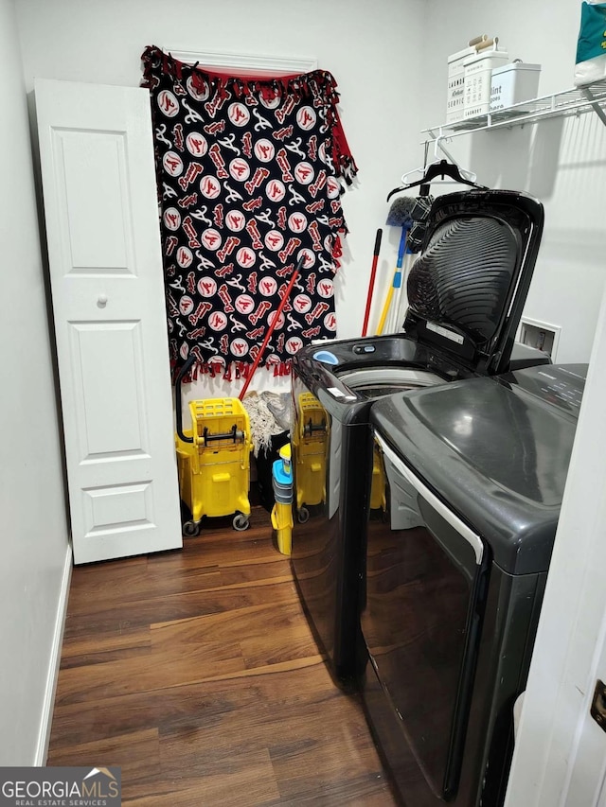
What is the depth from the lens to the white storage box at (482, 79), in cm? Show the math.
Edges: (490, 50), (464, 119)
Physical size parallel to the image plane ≈ 25.4 cm
Apparent size = √((490 − 464)² + (119 − 50)²) = 74 px
Focal length ≈ 570 px
Distance from the camera = focal length × physical size ÷ apparent size = 570 × 25.4 ÷ 74 = 195.6 cm
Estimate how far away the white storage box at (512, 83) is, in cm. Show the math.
Edges: (490, 83), (539, 83)
Physical size parallel to the image plane ≈ 16.0 cm
Apparent size = 539 − 490 = 49 px
Distance from the camera = focal length × physical size ÷ apparent size = 570 × 16.0 ÷ 49 = 186.1 cm
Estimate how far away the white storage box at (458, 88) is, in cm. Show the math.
Edges: (462, 49), (448, 123)
Physical size parallel to the image plane ≈ 27.9 cm
Apparent size = √((462 − 448)² + (123 − 49)²) = 75 px
Distance from the camera = focal length × physical size ÷ apparent size = 570 × 27.9 ÷ 75 = 212.0 cm
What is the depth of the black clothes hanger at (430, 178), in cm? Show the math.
Edges: (386, 199), (487, 187)
Physical size parallel to the image plane ≈ 39.2 cm
Apparent size = √((487 − 386)² + (199 − 187)²) = 102 px
Distance from the camera = focal length × physical size ÷ apparent size = 570 × 39.2 ÷ 102 = 219.1 cm
